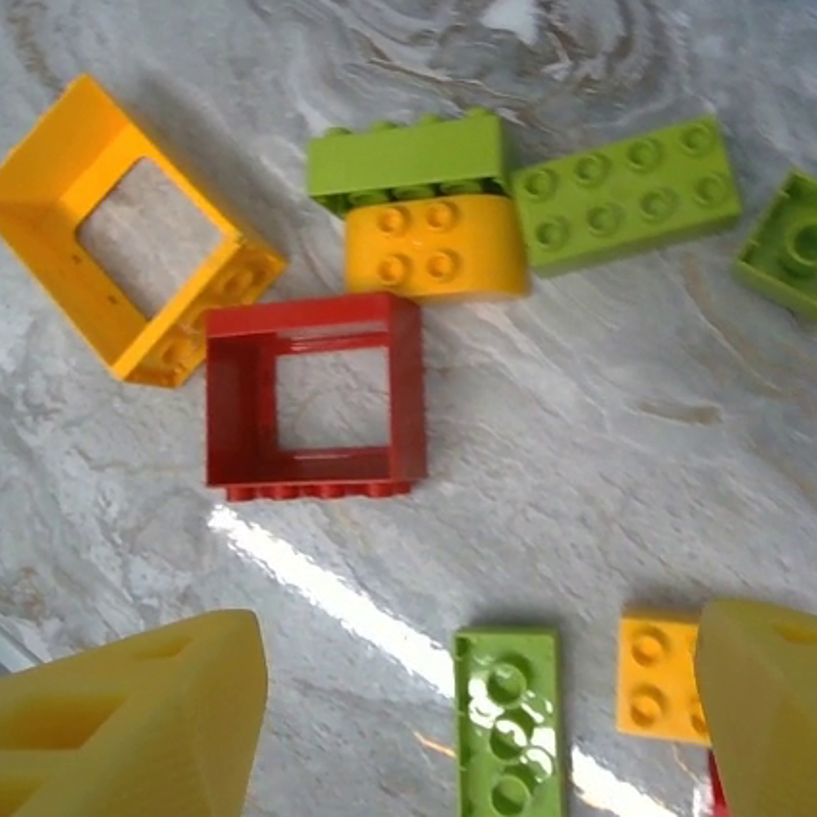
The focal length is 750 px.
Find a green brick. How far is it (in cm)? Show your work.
Location: (509, 721)
Opposite edges: (458, 724), (560, 720)
Size in the image = sqrt((560 - 458)^2 + (724 - 720)^2) = 102 px
True size: about 3.1 cm
Distance = focal length * true size / size in the image = 750 * 3.1 / 102 = 22.8 cm
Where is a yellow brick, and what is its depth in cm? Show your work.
Location: (432, 249)
Opposite edges: (432, 198), (438, 298)
Size in the image = sqrt((438 - 432)^2 + (298 - 198)^2) = 100 px
True size: about 3.2 cm
Distance = focal length * true size / size in the image = 750 * 3.2 / 100 = 24.0 cm
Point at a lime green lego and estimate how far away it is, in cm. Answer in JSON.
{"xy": [808, 257], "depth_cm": 21.3}
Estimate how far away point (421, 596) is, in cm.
24.7
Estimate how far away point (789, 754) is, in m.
0.069
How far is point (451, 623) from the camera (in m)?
0.244
